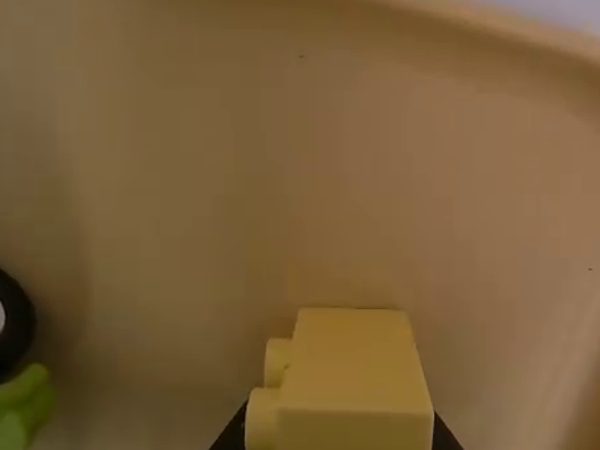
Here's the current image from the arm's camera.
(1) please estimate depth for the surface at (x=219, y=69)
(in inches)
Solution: 3.2 inches
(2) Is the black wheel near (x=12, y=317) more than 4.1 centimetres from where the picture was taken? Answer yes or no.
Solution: Yes
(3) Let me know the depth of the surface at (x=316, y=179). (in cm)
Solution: 8.3 centimetres
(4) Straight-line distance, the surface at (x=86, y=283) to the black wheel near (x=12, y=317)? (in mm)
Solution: 13 millimetres
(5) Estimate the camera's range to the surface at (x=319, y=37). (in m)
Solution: 0.078 metres
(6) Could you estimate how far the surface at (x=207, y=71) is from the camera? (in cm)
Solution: 8.0 centimetres
